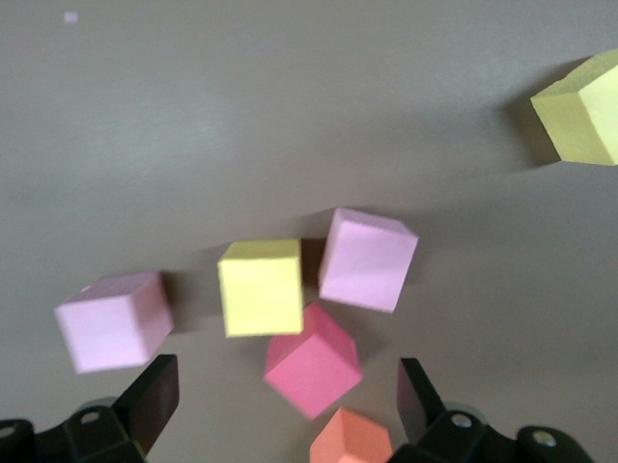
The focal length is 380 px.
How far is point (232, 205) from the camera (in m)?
0.34
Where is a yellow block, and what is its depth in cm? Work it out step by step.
Position in the image: (258, 270)
Edge pixels: (221, 289), (300, 285)
Apparent size = sqrt((300 - 221)**2 + (289 - 285)**2) = 79 px
Physical size ~ 6.2 cm
Depth = focal length * physical size / apparent size = 380 * 6.2 / 79 = 29.8 cm
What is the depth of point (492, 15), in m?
0.29
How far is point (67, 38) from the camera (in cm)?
29.8
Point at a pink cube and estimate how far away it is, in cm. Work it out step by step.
Position in the image: (312, 366)
Edge pixels: (281, 394), (344, 331)
Apparent size = sqrt((344 - 281)**2 + (394 - 331)**2) = 89 px
Physical size ~ 8.0 cm
Depth = focal length * physical size / apparent size = 380 * 8.0 / 89 = 34.2 cm
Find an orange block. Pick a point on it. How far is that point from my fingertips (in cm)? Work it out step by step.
Where the fingertips would meet: at (288, 376), depth ~ 16.4 cm
Orange block: at (351, 439), depth ~ 35.8 cm
Ahead = object depth - fingertip depth = 35.8 - 16.4 = 19.4 cm
Right of the fingertips ~ 4.8 cm
Down from the fingertips ~ 13.4 cm
Straight-line distance = sqrt(ahead**2 + right**2 + down**2) = sqrt(19.4**2 + 4.8**2 + 13.4**2) = 24.1 cm
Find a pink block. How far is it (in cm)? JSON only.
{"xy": [114, 323], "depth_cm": 30.2}
